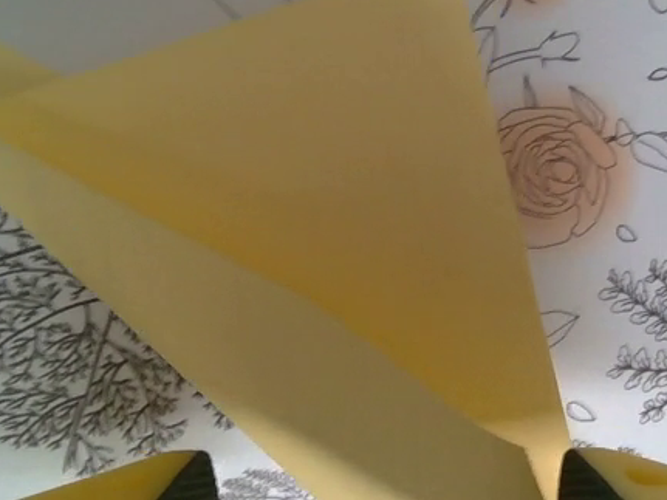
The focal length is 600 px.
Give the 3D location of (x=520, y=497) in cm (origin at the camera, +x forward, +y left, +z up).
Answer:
(11.7, -3.7, -4.9)

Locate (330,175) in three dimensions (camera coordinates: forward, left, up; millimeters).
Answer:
(105, 0, 13)

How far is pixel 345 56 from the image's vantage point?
0.101 m

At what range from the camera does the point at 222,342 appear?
10.8 cm

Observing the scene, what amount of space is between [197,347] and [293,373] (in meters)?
0.018

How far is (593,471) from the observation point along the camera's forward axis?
0.077m

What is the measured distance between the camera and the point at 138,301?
0.106 meters

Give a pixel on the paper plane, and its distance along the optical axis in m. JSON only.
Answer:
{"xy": [324, 240], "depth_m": 0.107}

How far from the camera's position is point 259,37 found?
100mm

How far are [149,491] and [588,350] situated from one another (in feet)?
0.276

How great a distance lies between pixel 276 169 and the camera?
10.4cm

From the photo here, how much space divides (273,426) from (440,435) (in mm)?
32

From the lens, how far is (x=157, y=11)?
0.322 ft

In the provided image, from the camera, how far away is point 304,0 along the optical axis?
0.100 meters

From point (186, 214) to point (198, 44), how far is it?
1.10 inches
